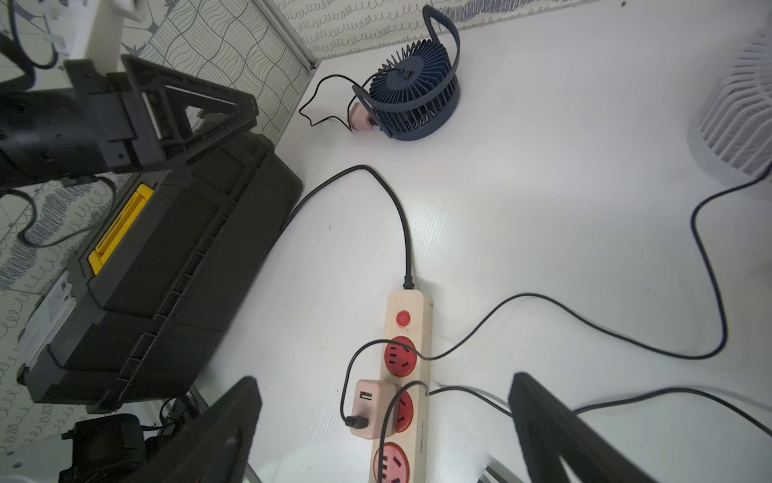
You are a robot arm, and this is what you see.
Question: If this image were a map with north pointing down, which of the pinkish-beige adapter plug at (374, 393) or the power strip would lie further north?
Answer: the pinkish-beige adapter plug

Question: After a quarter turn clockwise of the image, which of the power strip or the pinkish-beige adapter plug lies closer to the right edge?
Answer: the power strip

